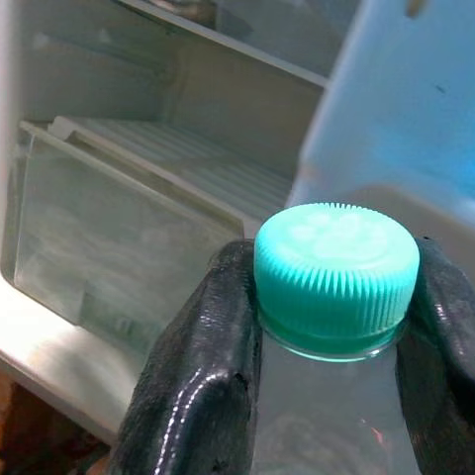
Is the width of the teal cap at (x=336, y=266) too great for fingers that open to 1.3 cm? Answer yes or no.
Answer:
yes
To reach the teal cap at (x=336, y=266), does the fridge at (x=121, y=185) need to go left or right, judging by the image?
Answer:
right
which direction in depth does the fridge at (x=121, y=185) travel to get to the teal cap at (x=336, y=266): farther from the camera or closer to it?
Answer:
closer
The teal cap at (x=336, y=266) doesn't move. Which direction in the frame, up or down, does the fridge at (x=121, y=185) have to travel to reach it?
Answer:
down
